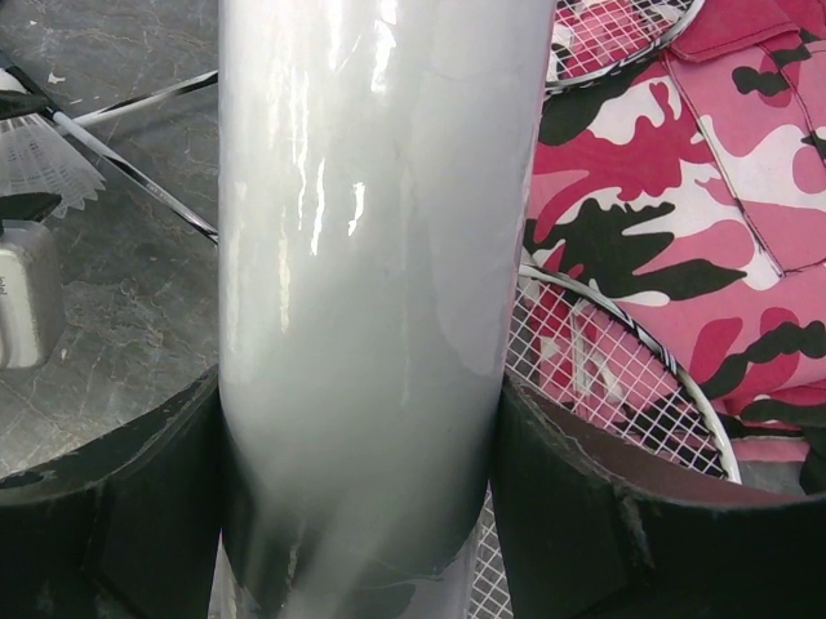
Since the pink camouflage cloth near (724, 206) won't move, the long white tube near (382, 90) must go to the right in the image to meet it.
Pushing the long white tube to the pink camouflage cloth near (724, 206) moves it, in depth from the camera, farther
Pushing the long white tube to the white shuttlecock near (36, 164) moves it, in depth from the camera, farther
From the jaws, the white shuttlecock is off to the left as seen in the photo.
